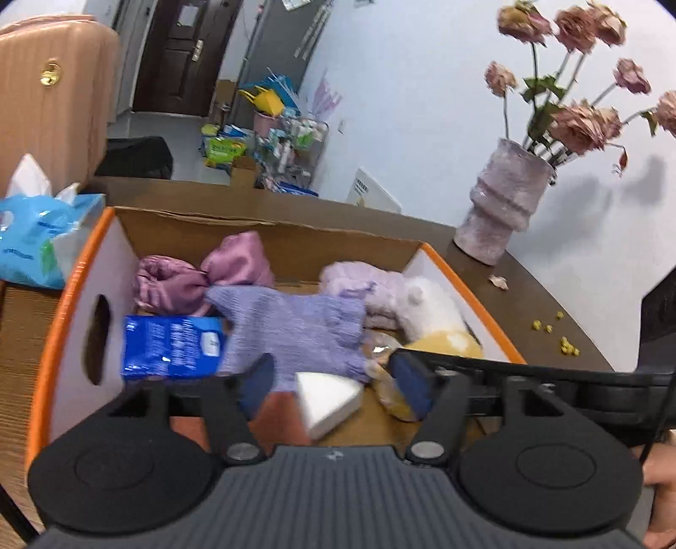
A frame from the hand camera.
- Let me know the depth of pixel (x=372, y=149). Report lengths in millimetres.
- 1392 mm
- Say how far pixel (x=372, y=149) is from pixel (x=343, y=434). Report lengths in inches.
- 55.2 in
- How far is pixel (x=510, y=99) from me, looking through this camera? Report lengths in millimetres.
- 702 mm
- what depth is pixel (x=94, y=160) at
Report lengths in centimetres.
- 30.6 cm
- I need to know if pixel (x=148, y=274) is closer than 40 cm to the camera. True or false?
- True
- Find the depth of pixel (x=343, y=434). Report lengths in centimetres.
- 20.8 cm
